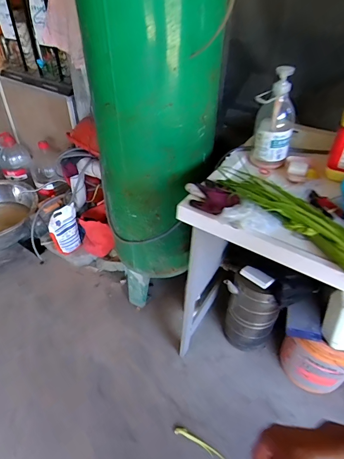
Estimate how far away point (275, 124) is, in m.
0.988
